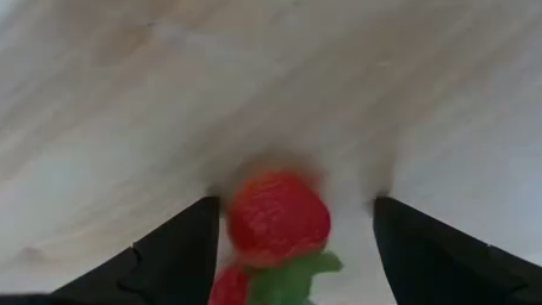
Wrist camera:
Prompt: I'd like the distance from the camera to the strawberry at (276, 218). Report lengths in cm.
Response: approximately 9.6 cm

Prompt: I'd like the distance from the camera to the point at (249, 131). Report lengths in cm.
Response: approximately 9.2 cm

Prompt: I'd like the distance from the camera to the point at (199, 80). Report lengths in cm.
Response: approximately 8.5 cm

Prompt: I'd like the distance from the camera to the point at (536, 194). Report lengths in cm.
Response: approximately 10.0 cm

